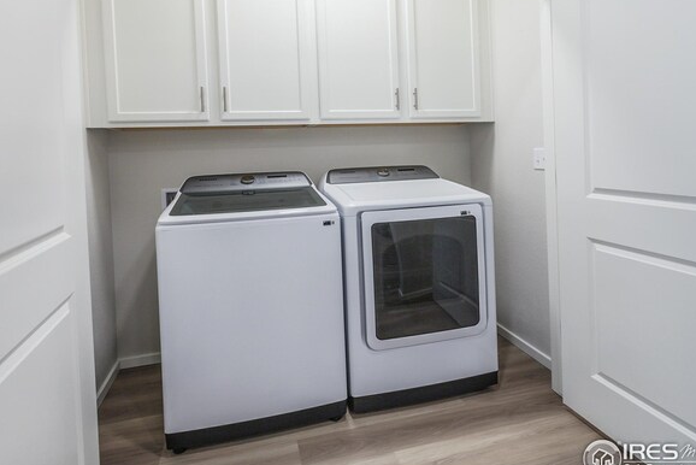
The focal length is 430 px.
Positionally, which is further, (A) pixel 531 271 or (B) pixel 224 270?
(A) pixel 531 271

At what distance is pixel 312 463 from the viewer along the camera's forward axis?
1.61 m

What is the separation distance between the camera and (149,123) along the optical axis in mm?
2067

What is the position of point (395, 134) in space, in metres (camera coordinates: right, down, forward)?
(0.30, -0.63, 2.72)

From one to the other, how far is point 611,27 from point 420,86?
1072 millimetres

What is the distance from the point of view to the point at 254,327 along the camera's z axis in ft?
5.64

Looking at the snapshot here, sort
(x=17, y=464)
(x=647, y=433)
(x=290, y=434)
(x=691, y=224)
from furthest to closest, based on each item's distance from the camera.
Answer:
1. (x=290, y=434)
2. (x=647, y=433)
3. (x=691, y=224)
4. (x=17, y=464)

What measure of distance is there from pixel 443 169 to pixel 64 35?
7.25 feet

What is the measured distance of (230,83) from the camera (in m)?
2.13

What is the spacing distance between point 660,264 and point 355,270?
108cm

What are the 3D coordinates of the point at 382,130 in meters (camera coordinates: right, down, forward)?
(0.22, -0.64, 2.69)

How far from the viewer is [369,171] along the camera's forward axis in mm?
2430

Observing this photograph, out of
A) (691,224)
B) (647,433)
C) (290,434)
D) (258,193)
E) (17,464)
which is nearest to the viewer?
(17,464)

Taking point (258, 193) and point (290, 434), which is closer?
point (290, 434)

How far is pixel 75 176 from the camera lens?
119cm

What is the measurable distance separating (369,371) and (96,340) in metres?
1.33

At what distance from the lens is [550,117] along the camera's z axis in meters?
1.80

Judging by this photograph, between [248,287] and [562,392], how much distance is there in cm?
145

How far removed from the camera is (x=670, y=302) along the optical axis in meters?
1.34

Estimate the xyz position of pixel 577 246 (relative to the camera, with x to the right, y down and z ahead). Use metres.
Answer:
(0.91, 0.05, 1.70)

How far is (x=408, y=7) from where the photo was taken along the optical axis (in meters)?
2.33

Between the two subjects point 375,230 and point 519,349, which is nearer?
point 375,230

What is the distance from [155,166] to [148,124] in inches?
14.4
